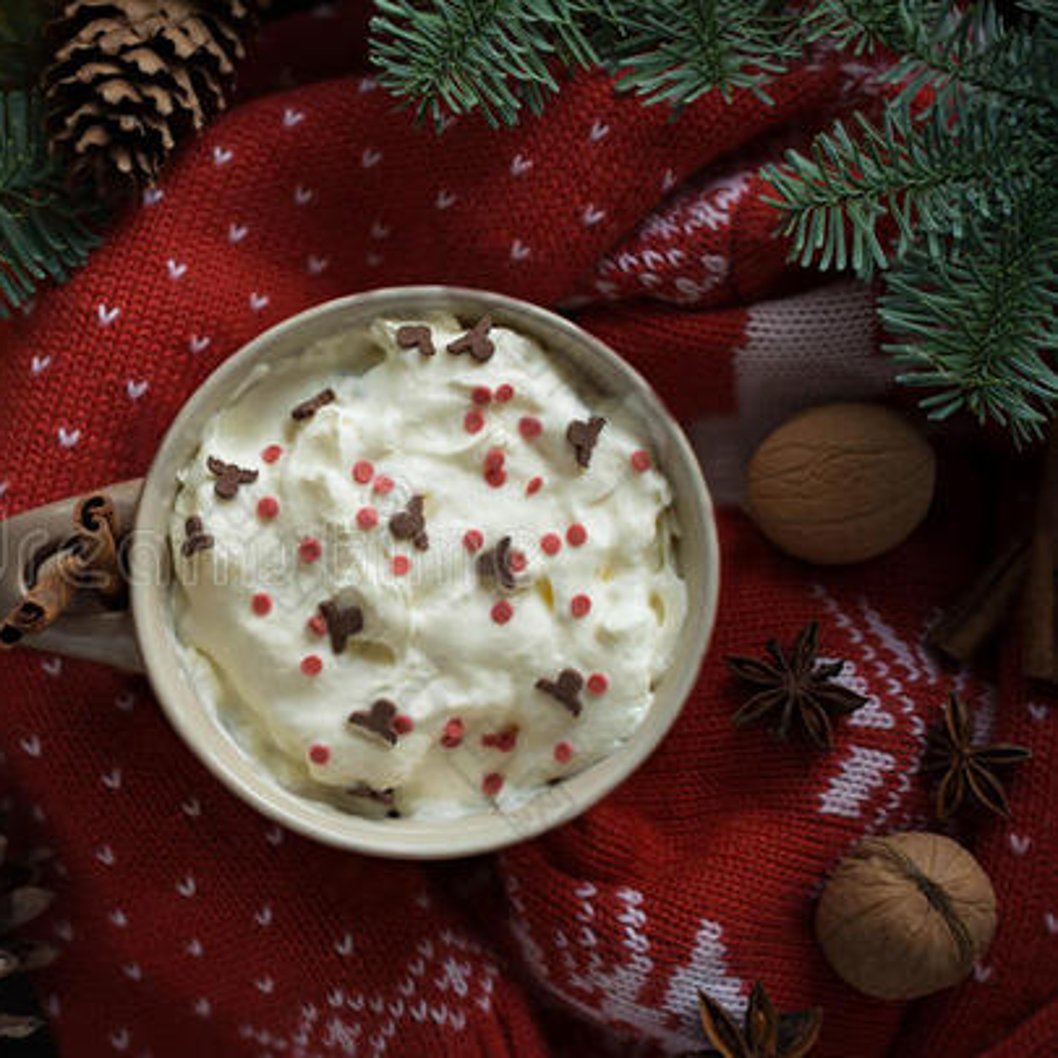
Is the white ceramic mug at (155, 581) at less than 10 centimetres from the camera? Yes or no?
no
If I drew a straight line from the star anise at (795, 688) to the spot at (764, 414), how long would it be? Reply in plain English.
That's roughly 5.6 centimetres.
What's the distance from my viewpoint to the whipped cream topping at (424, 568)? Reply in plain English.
34.1 centimetres or so.
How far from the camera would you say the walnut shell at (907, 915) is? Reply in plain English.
35.7 centimetres.
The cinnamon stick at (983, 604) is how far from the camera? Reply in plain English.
Its depth is about 38.3 centimetres.
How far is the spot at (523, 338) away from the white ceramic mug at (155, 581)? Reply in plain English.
Just about 8.2 centimetres.
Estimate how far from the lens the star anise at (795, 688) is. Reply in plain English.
The depth is 37.7 centimetres.
